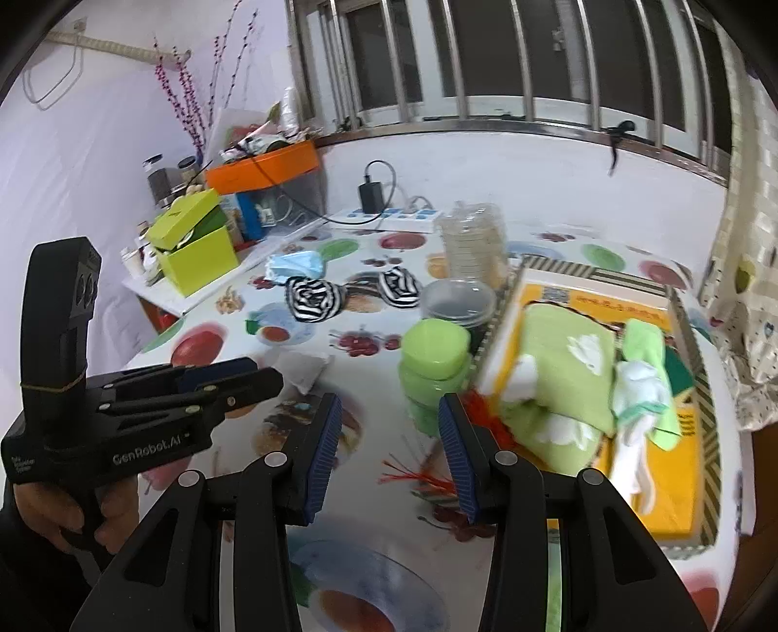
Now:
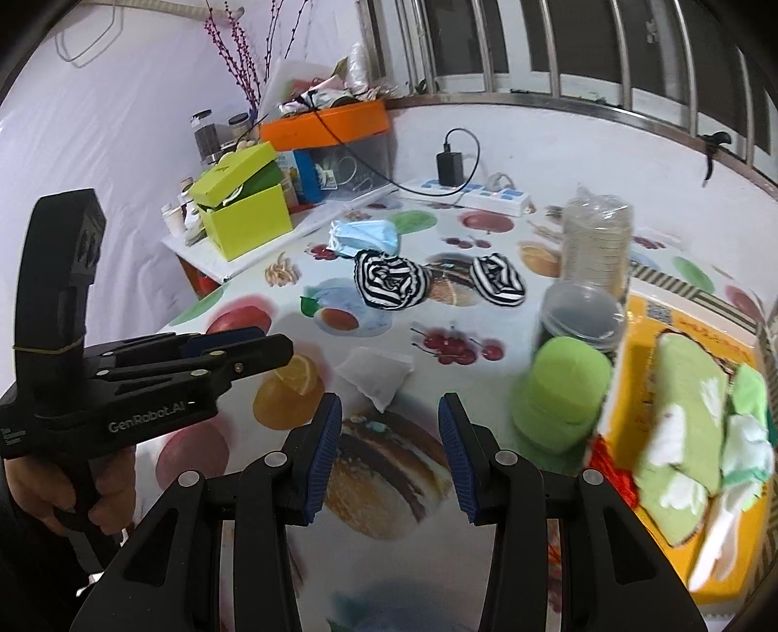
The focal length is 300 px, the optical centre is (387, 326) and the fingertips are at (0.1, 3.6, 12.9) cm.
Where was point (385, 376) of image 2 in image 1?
[307, 369]
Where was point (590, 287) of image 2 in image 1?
[463, 280]
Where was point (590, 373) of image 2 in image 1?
[442, 340]
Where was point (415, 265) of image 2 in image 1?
[330, 284]
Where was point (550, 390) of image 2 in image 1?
[417, 358]
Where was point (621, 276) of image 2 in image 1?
[496, 268]
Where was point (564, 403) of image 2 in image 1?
[429, 367]
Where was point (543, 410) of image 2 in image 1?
[414, 374]
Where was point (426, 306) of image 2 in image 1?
[342, 316]
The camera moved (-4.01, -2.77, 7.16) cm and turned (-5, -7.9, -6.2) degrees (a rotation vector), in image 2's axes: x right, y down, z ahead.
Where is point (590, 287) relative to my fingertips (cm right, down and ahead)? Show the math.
Same point in image 1: (463, 280)
Lens distortion: too large to triangulate
Estimated depth ≈ 19.3 cm
Right of the camera ≈ 15.8 cm
Down from the camera ≈ -3.1 cm
From the fingertips = (right, down, depth) − fingertips = (15.8, -3.1, 19.3) − (0.1, 3.6, 12.9) = (15.7, -6.7, 6.4) cm
If I closed now, would that point be between the fingertips? no
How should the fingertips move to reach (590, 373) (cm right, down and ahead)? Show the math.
Same point in image 1: (442, 340)
Lens distortion: too large to triangulate
Estimated depth ≈ 13.7 cm
Right of the camera ≈ 11.2 cm
Down from the camera ≈ 2.6 cm
From the fingertips = (right, down, depth) − fingertips = (11.2, 2.6, 13.7) − (0.1, 3.6, 12.9) = (11.1, -1.0, 0.8) cm
If I closed now, would that point be between the fingertips? no
